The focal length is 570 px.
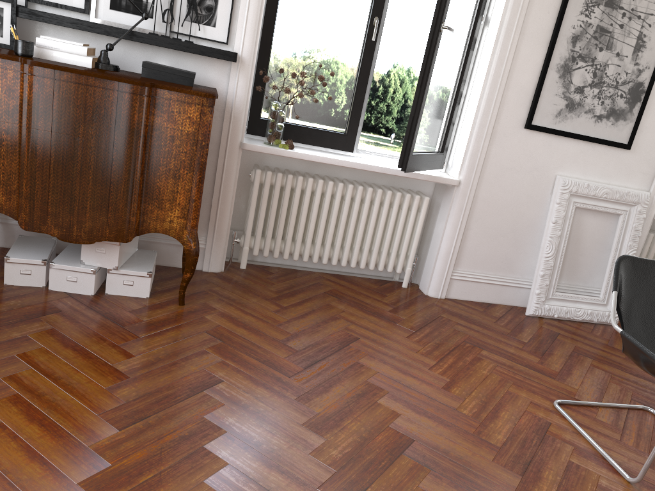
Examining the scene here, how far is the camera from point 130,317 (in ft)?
9.90

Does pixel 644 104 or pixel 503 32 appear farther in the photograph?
pixel 644 104

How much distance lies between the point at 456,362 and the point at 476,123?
1.68m

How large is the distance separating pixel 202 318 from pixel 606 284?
3140 millimetres

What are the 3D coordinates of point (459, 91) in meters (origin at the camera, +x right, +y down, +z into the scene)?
(0.93, -1.18, 4.01)

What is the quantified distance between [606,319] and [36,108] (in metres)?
4.16

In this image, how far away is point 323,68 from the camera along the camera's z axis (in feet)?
12.7

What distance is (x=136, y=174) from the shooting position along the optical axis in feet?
9.58

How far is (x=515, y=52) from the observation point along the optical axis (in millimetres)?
3801

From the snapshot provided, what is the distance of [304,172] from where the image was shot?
4184 millimetres

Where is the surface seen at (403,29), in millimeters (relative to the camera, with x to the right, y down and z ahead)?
(916, -2765, 6851)

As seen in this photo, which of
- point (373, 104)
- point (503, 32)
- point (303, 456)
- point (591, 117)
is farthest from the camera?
point (373, 104)

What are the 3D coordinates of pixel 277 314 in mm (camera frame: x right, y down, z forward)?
(-299, 344, 3425)

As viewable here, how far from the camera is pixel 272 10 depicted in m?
3.66

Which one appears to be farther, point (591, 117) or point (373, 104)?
point (373, 104)

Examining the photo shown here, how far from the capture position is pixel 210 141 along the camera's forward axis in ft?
11.8

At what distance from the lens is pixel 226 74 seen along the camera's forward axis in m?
3.49

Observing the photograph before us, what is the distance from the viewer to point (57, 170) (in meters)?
2.83

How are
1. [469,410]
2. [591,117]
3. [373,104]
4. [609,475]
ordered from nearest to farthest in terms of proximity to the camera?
1. [609,475]
2. [469,410]
3. [591,117]
4. [373,104]

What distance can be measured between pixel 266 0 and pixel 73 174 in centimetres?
171

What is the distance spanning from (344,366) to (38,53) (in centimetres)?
222

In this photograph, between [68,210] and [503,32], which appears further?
[503,32]

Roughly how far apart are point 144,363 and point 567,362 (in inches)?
102
